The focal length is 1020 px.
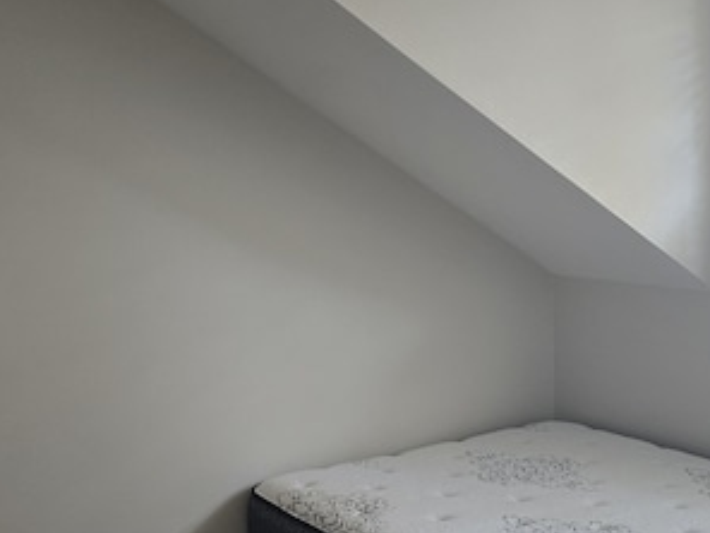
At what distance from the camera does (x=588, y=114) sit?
8.18ft

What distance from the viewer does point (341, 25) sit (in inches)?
85.2

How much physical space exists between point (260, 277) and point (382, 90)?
24.4 inches

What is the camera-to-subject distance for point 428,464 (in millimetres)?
2809

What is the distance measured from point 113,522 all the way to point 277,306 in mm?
701

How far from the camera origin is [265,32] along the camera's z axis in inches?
94.4

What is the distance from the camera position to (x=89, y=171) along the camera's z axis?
2470 mm

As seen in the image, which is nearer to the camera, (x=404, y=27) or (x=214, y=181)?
(x=404, y=27)

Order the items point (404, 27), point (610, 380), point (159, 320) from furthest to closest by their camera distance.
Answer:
point (610, 380)
point (159, 320)
point (404, 27)

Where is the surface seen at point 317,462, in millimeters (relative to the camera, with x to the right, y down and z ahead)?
(-105, 554, 2856)

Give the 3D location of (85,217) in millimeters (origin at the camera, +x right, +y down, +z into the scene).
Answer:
(-639, -112, 2464)

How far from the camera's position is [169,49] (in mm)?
2572

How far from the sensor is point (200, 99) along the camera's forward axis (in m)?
2.62

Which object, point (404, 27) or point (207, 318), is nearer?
point (404, 27)

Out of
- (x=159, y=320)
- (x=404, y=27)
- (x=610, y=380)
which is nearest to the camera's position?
(x=404, y=27)

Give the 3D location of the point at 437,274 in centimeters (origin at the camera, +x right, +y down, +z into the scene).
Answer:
(25, 3, 309)

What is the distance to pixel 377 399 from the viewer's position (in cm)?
298

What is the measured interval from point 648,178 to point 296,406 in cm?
111

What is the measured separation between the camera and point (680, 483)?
259 cm

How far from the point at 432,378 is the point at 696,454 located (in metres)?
0.80

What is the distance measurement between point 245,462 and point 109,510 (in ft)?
1.27

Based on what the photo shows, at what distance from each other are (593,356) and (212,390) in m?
1.28
